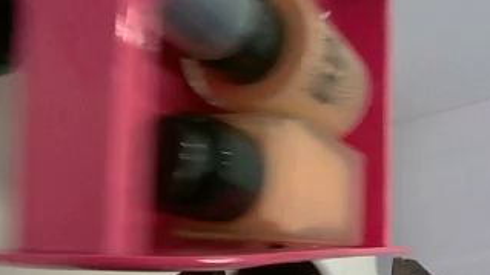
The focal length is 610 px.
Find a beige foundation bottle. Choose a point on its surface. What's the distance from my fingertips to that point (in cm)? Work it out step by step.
Where the fingertips would meet: pixel (304, 270), depth ≈ 14.9 cm
Beige foundation bottle: pixel (248, 177), depth ≈ 13.4 cm
Ahead = object depth - fingertip depth = 13.4 - 14.9 = -1.5 cm
Right of the fingertips ≈ -1.2 cm
Down from the fingertips ≈ -2.2 cm
Total distance = √(ahead² + right² + down²) = √((-1.5)² + (-1.2)² + (-2.2)²) = 2.9 cm
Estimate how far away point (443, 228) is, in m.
0.90
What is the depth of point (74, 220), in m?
0.10
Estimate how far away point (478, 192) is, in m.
0.90
